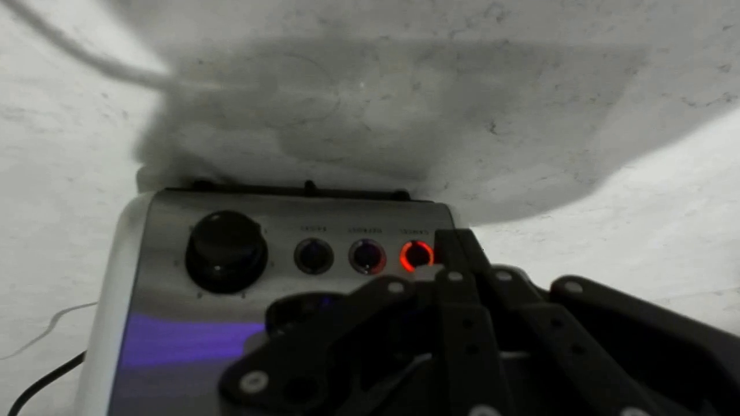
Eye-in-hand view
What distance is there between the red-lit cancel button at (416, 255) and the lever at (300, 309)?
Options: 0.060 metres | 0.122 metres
0.060 metres

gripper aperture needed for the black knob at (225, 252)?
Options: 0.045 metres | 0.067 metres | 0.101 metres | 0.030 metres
0.030 metres

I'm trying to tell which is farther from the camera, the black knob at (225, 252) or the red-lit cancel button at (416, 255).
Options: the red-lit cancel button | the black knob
the red-lit cancel button

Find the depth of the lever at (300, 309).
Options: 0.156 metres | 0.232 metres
0.156 metres

